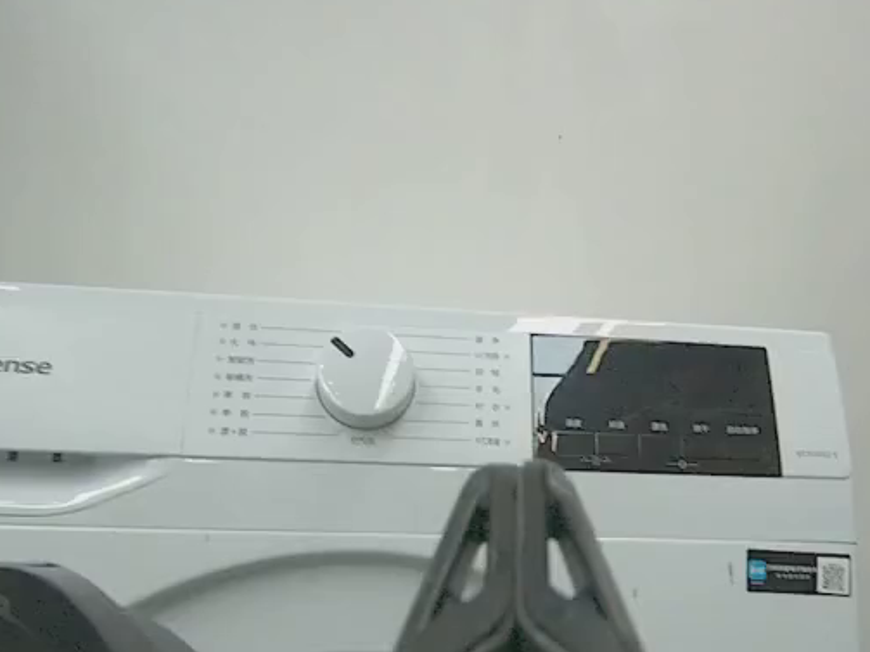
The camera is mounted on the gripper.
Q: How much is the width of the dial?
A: 5.7 centimetres
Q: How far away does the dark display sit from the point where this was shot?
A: 51.4 centimetres
